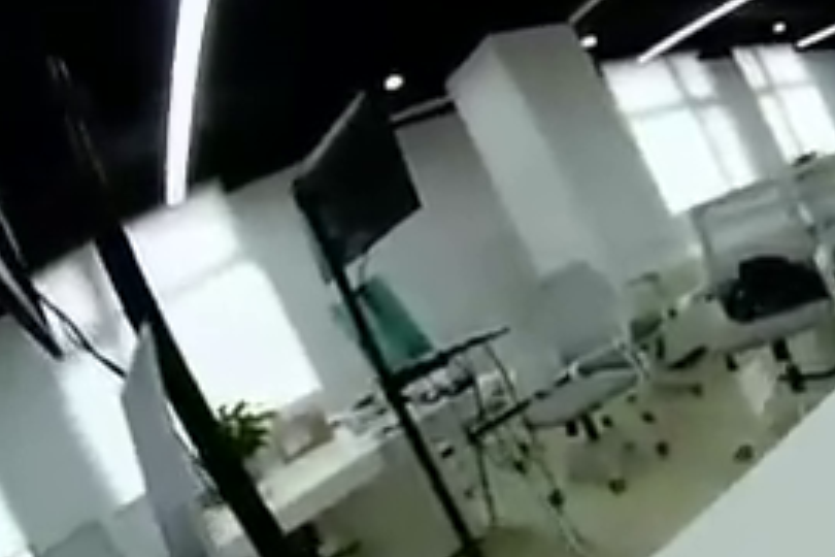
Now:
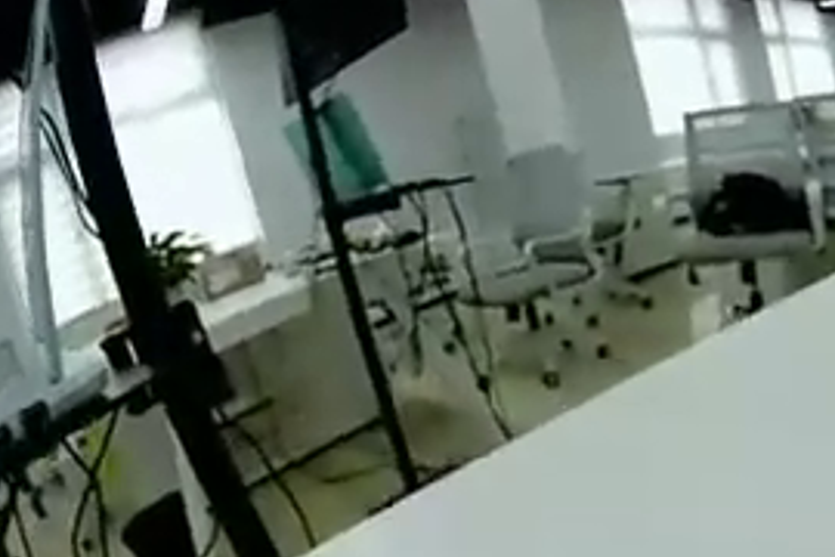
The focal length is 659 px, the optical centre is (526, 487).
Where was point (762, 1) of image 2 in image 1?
[743, 57]
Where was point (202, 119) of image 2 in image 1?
[241, 282]
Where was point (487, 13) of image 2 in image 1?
[487, 134]
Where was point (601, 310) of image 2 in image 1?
[654, 405]
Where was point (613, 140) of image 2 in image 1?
[633, 232]
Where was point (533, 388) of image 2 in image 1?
[602, 496]
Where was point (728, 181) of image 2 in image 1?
[743, 267]
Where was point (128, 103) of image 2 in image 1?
[171, 277]
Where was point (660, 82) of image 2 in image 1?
[665, 160]
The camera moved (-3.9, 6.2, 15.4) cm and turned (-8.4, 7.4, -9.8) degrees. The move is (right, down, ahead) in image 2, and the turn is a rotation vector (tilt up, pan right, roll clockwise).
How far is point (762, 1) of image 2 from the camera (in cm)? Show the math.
In image 1: (743, 57)
Lens distortion: too large to triangulate
Depth ~ 495.7 cm
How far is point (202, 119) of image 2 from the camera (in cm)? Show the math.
In image 1: (241, 282)
Lens distortion: too large to triangulate
Depth ~ 352.0 cm
